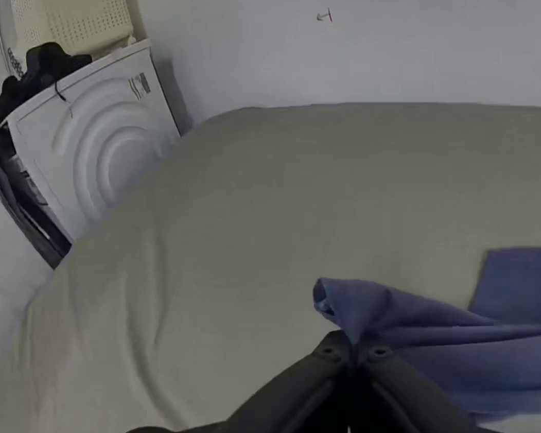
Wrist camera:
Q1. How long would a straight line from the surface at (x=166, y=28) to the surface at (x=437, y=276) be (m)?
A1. That's roughly 1.176 m.

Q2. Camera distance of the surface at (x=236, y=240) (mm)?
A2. Estimated at 445 mm.

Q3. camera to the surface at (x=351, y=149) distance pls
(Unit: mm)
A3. The surface at (x=351, y=149) sits about 571 mm away.

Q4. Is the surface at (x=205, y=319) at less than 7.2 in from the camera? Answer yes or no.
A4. No

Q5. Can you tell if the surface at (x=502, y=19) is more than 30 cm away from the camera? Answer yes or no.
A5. Yes

